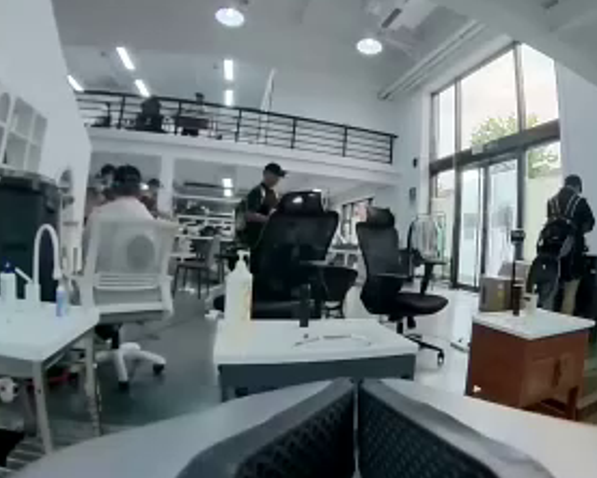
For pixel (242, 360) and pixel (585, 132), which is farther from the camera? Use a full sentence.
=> In terms of distance to the camera, between pixel (242, 360) and pixel (585, 132) the larger belongs to pixel (585, 132).
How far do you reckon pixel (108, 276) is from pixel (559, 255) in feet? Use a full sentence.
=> A string stretched from pixel (108, 276) to pixel (559, 255) would measure 10.9 feet.
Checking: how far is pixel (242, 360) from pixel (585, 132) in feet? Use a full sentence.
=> The distance of pixel (242, 360) from pixel (585, 132) is about 14.5 feet.
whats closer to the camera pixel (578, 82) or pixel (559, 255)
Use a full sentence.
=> Of pixel (578, 82) and pixel (559, 255), nearest the camera position is pixel (559, 255).
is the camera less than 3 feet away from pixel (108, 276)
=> no
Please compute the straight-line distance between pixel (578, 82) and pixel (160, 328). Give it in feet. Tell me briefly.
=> Straight-line distance, pixel (578, 82) to pixel (160, 328): 17.7 feet.
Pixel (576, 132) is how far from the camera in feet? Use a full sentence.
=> The z-distance from the camera to pixel (576, 132) is 10.0 feet.
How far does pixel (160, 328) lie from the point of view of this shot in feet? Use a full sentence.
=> The z-distance from the camera to pixel (160, 328) is 9.0 feet.
